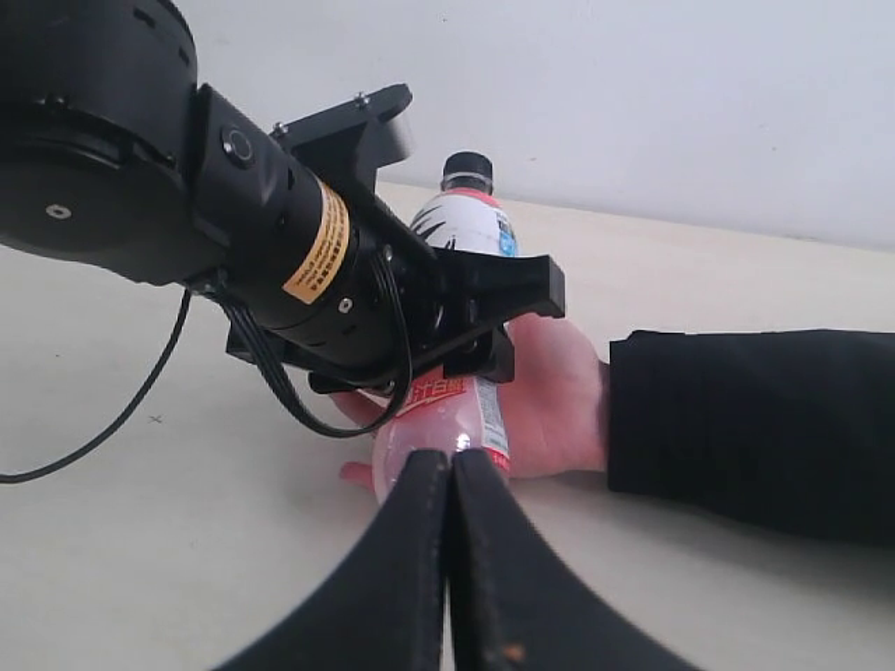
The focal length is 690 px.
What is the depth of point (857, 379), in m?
0.313
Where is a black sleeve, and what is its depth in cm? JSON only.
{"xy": [765, 429], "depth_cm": 32.3}
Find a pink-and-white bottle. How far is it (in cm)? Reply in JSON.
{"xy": [449, 415], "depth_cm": 27.6}
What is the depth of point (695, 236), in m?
0.648
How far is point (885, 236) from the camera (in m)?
0.632
